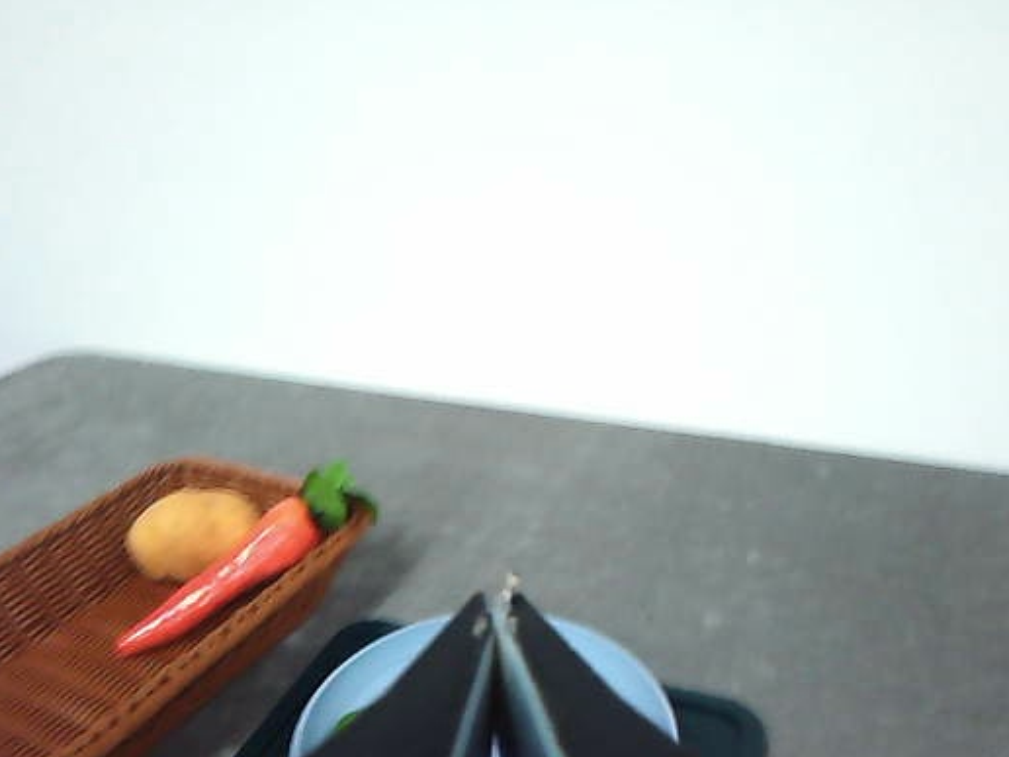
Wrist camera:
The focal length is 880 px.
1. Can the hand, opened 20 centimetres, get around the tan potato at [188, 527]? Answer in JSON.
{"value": true}
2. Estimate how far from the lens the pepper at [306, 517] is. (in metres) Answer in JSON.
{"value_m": 0.575}
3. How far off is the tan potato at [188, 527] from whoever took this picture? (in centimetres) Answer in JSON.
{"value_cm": 58.3}
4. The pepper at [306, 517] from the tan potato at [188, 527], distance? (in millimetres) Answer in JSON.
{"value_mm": 80}
